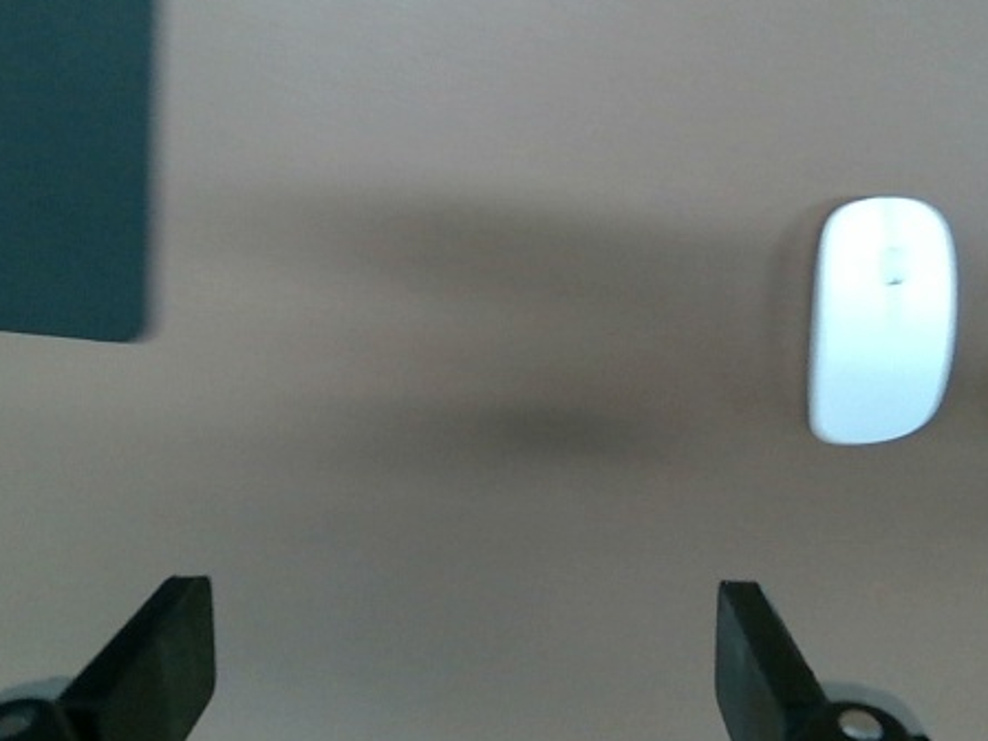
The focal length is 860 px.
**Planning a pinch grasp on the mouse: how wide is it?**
Roughly 6.1 centimeters.

